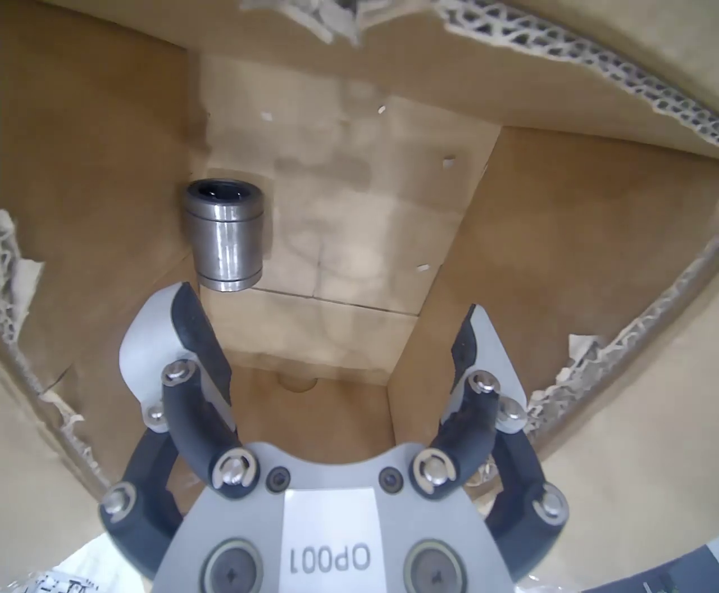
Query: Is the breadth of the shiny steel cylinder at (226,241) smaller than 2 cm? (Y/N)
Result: N
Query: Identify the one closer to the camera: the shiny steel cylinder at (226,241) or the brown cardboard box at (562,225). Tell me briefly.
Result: It's the brown cardboard box.
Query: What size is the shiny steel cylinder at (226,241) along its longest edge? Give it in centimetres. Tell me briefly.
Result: Somewhere around 8.1 cm.
